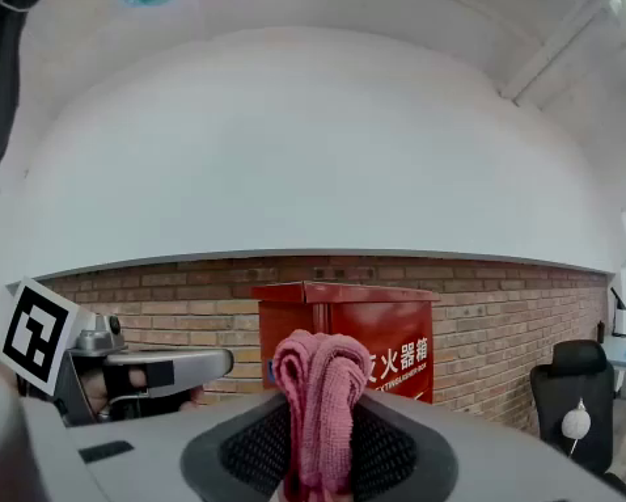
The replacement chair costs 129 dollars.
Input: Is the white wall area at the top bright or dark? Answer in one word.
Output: Bright
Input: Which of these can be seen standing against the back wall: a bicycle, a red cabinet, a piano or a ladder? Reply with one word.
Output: Cabinet
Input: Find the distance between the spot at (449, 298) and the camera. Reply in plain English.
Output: Close to 713 millimeters.
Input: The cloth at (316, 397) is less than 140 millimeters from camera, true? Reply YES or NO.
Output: YES.
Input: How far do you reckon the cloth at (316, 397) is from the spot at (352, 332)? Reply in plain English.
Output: That's roughly 178 millimeters.
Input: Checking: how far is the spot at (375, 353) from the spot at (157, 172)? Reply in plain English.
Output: Around 935 millimeters, point to point.
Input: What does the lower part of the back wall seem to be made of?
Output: It seems to be made of bricks.
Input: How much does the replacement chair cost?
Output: The replacement chair costs 129 dollars.
